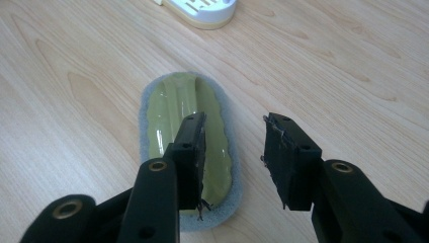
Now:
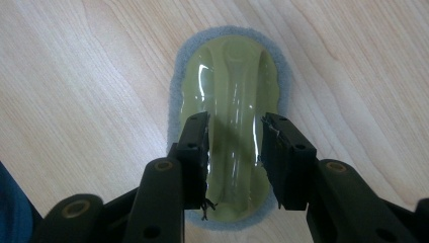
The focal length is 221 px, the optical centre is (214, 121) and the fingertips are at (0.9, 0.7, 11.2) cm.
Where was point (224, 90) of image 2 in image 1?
[174, 108]
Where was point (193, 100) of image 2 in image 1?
[156, 120]
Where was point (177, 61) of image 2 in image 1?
[142, 99]
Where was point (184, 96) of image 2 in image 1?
[149, 121]
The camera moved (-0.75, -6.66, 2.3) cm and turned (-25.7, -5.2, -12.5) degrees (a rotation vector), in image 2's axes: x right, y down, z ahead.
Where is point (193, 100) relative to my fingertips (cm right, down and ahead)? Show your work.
Match in image 1: (156, 120)
Lens distortion: small
Corrected for the turn = (156, 120) rotated by (25.7, 5.2, 12.5) degrees = (185, 3)
Disparity in y = 3 - 100 = -97 px
Pixels from centre = 3 - 121 = -118 px
Depth = (focal length * move down - pixels from centre * move ahead) / disparity = (221 * (-6.66) - (-118) * 2.3) / (-97) = (-1471.86 - (-271.4)) / (-97) = -1200.46 / (-97) = 12.4 cm
Right of the camera = (x - centre x) * depth / focal length = (193 - 214) * 12.4 / 221 = -1.2 cm
Down from the camera = (y - centre y) * depth / focal length = (100 - 121) * 12.4 / 221 = -1.2 cm
Offset = (right, down, depth) - fingertips = (-1.2, -1.2, 12.4) - (0.9, 0.7, 11.2) = (-2.1, -1.9, 1.2) cm
Between the fingers? no
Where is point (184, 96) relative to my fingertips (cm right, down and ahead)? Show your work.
Match in image 1: (149, 121)
Lens distortion: small
Corrected for the turn = (149, 121) rotated by (25.7, 5.2, 12.5) degrees = (177, 3)
Disparity in y = 3 - 96 = -93 px
Pixels from centre = 3 - 121 = -118 px
Depth = (focal length * move down - pixels from centre * move ahead) / disparity = (221 * (-6.66) - (-118) * 2.3) / (-93) = (-1471.86 - (-271.4)) / (-93) = -1200.46 / (-93) = 12.9 cm
Right of the camera = (x - centre x) * depth / focal length = (184 - 214) * 12.9 / 221 = -1.8 cm
Down from the camera = (y - centre y) * depth / focal length = (96 - 121) * 12.9 / 221 = -1.5 cm
Offset = (right, down, depth) - fingertips = (-1.8, -1.5, 12.9) - (0.9, 0.7, 11.2) = (-2.7, -2.2, 1.7) cm
Between the fingers? no
